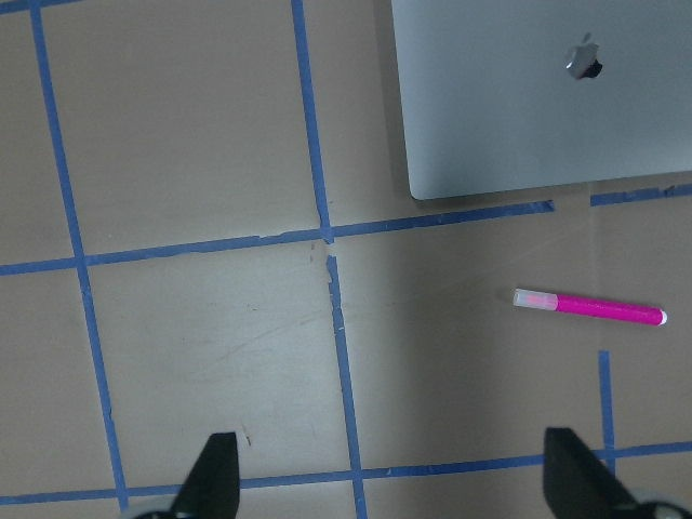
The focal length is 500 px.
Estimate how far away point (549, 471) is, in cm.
14.1
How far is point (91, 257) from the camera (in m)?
0.48
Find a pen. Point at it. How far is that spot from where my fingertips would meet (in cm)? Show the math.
Where the fingertips would meet: pixel (387, 440), depth ≈ 16.0 cm
Pen: pixel (589, 308), depth ≈ 44.8 cm
Ahead = object depth − fingertip depth = 44.8 − 16.0 = 28.8 cm
Right of the fingertips ≈ 20.2 cm
Down from the fingertips ≈ -1.4 cm
Total distance = √(ahead² + right² + down²) = √(28.8² + 20.2² + (-1.4)²) = 35.2 cm
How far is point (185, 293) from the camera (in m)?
0.48
